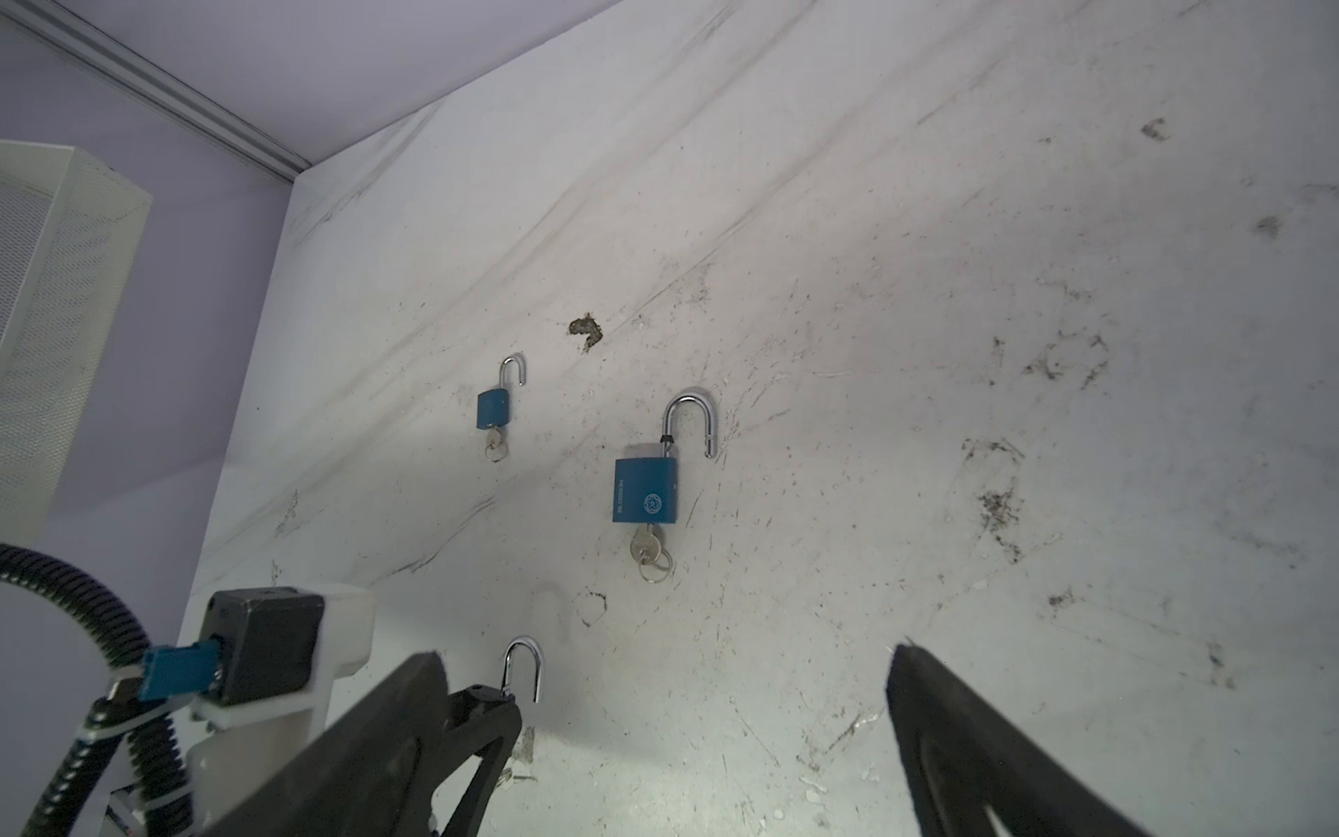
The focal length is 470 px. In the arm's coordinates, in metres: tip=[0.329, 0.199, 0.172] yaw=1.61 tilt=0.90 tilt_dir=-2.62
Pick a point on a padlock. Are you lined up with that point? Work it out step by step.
Padlock: pixel (495, 402)
Where the gripper would land if lowered straight down: (820, 606)
Gap right in the picture ≈ -0.215 m
Gap up in the picture ≈ 0.123 m
Picture right, in the arm's axes = (cos(yaw), sin(yaw)) = (cos(1.61), sin(1.61)) = (-0.039, 0.999)
Picture up, in the arm's axes = (-sin(yaw), cos(yaw)) = (-0.999, -0.039)
Move = gap right × picture right + gap up × picture up = -0.215 × (-0.039, 0.999) + 0.123 × (-0.999, -0.039) = (-0.114, -0.220) m
New position = tip + move = (0.329, 0.199) + (-0.114, -0.220) = (0.215, -0.021) m
Distance to move = √((-0.114)² + (-0.220)²) = 0.248 m
Lined up (within 0.02 m)? 0.248 ≥ 0.02, so no
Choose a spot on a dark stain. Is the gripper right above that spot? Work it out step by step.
Dark stain: pixel (583, 326)
Where the gripper would land if lowered straight down: (820, 606)
Gap right in the picture ≈ -0.145 m
Gap up in the picture ≈ 0.168 m
Picture right, in the arm's axes = (cos(yaw), sin(yaw)) = (cos(1.61), sin(1.61)) = (-0.039, 0.999)
Picture up, in the arm's axes = (-sin(yaw), cos(yaw)) = (-0.999, -0.039)
Move = gap right × picture right + gap up × picture up = -0.145 × (-0.039, 0.999) + 0.168 × (-0.999, -0.039) = (-0.162, -0.151) m
New position = tip + move = (0.329, 0.199) + (-0.162, -0.151) = (0.167, 0.048) m
Distance to move = √((-0.162)² + (-0.151)²) = 0.221 m
Lined up (within 0.02 m)? 0.221 ≥ 0.02, so no
